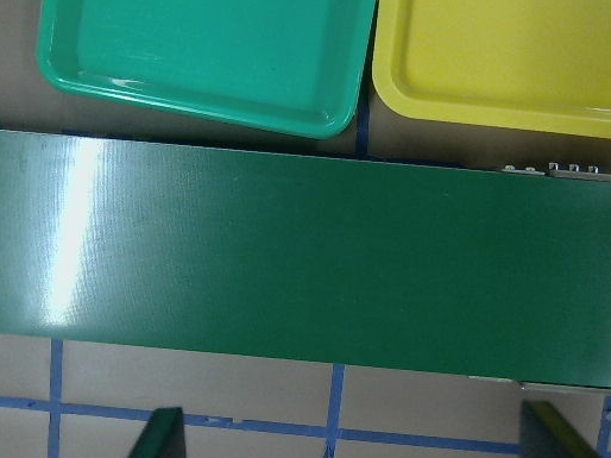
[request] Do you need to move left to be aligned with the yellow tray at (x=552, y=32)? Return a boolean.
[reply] false
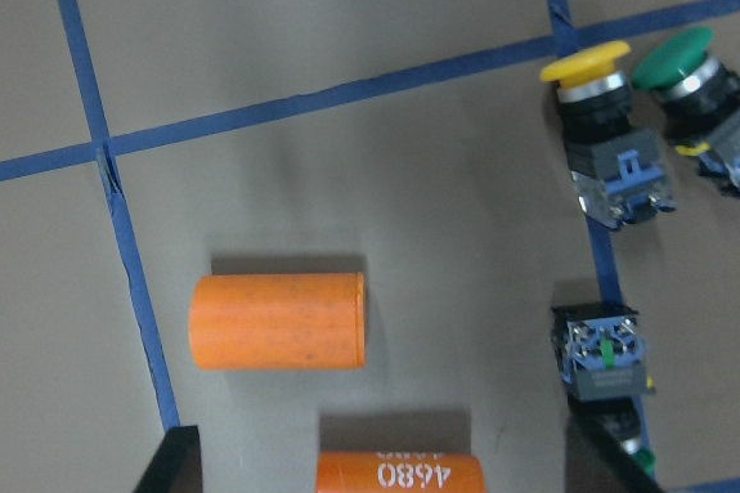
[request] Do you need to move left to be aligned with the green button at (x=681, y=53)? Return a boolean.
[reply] false
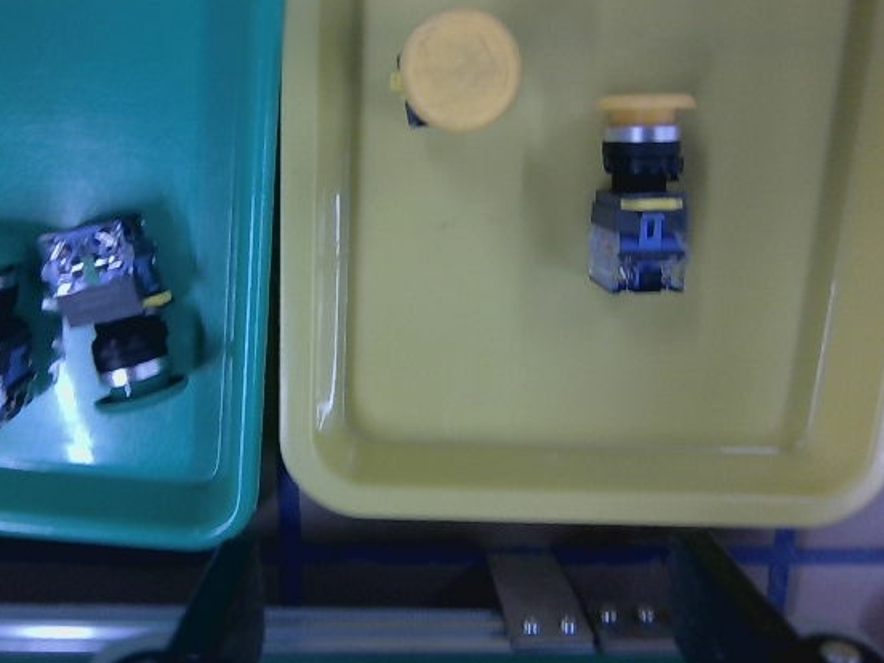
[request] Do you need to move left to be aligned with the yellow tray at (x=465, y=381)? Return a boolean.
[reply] false
